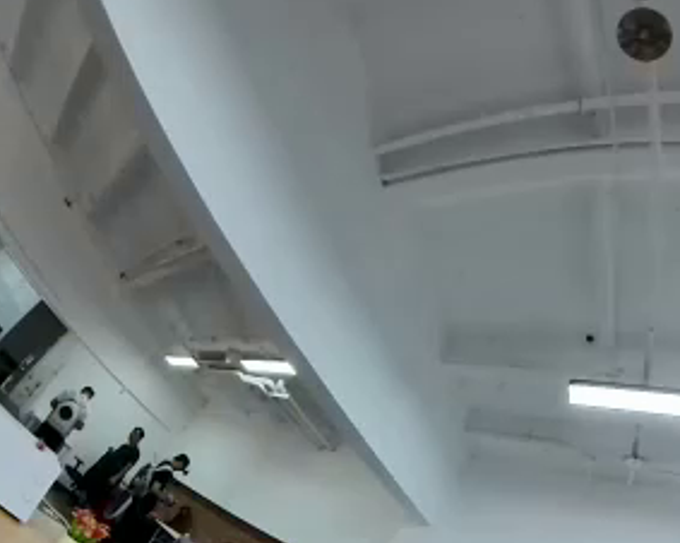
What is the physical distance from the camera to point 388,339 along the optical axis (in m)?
2.55

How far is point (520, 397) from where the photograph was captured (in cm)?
276.4

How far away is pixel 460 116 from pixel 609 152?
94.8cm

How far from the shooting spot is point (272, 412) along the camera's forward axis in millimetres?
5640

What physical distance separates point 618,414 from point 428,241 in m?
2.09

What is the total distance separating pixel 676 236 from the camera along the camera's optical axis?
5.319 feet

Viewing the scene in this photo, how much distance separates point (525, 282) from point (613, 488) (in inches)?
82.42

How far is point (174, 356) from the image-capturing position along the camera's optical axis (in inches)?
232.04

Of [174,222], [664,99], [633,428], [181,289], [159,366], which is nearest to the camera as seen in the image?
[664,99]

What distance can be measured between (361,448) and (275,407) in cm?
352.8

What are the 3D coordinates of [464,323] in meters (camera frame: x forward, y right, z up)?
(2.897, 1.026, -0.402)

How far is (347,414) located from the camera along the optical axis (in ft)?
7.09

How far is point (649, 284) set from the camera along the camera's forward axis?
182.1 cm

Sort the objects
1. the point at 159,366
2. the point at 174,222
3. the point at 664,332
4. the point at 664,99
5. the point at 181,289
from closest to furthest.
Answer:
the point at 664,99
the point at 664,332
the point at 174,222
the point at 181,289
the point at 159,366

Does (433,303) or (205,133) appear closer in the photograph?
(205,133)

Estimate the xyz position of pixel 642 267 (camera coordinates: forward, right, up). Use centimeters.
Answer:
(182.2, 185.2, 15.0)

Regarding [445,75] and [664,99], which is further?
[445,75]

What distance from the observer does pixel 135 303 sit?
21.834 ft

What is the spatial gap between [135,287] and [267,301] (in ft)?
18.49

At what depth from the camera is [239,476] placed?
490.5cm

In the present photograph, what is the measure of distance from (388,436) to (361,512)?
1.77 meters

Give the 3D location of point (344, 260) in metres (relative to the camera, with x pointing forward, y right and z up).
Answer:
(2.329, 0.028, 0.068)

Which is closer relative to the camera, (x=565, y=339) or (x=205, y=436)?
(x=565, y=339)
